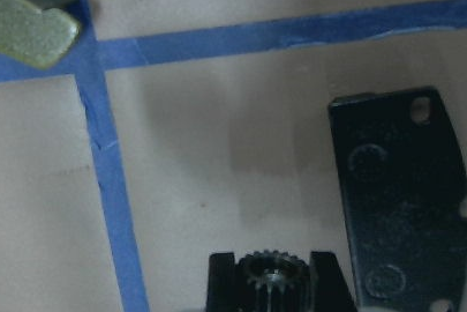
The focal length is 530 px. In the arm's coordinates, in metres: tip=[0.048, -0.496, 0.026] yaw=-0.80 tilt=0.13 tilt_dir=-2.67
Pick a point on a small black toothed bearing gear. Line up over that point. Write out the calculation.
Small black toothed bearing gear: pixel (275, 299)
Going straight down, the gripper lands at: (271, 285)
Offset right in the picture ≈ 0.001 m
Offset up in the picture ≈ -0.003 m
Picture right, in the arm's axes = (cos(yaw), sin(yaw)) = (cos(-0.80), sin(-0.80)) = (0.697, -0.717)
Picture up, in the arm's axes = (-sin(yaw), cos(yaw)) = (0.717, 0.697)
Move = offset right * picture right + offset up * picture up = 0.001 * (0.697, -0.717) + (-0.003) * (0.717, 0.697) = (-0.001, -0.003) m
Target = tip + move = (0.048, -0.496) + (-0.001, -0.003) = (0.047, -0.499) m
Length of the move = sqrt((-0.001)^2 + (-0.003)^2) = 0.003 m
Lined up before moving (within 0.02 m)? 0.003 < 0.02, so yes
